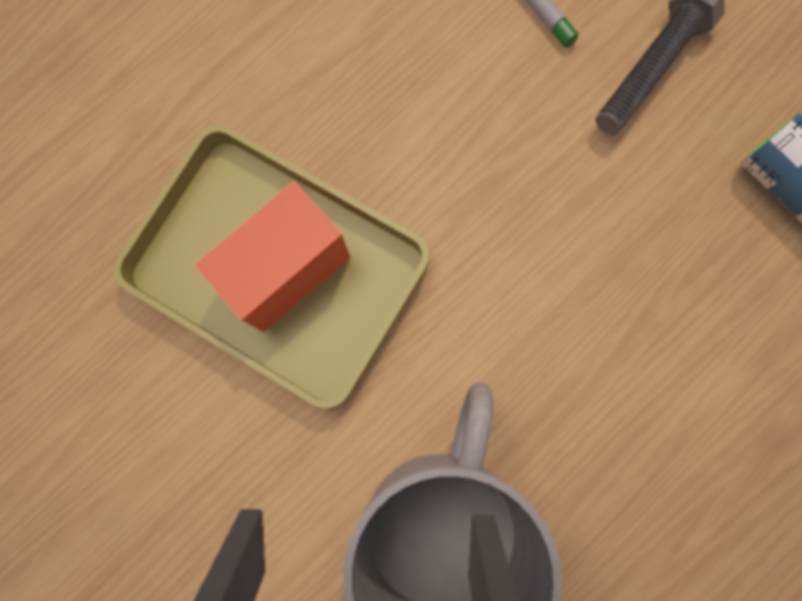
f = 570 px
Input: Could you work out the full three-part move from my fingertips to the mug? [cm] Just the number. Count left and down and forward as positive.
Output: -2.6, 7.8, 10.0
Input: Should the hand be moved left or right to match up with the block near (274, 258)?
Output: left
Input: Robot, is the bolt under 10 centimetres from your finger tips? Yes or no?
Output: No.
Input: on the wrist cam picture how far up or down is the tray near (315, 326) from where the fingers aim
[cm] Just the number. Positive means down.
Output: -3.4
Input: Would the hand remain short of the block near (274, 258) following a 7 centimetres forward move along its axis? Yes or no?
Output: Yes.
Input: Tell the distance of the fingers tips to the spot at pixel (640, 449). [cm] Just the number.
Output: 18.5
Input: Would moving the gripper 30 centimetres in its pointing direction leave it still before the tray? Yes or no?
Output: No.
